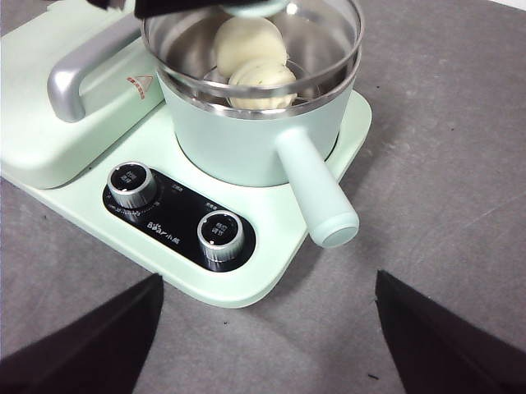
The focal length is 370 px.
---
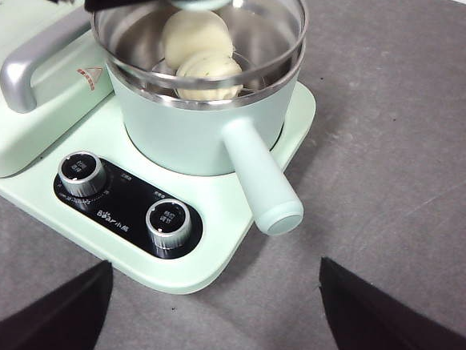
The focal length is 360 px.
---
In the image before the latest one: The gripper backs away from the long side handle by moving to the right.
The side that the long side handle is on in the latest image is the left.
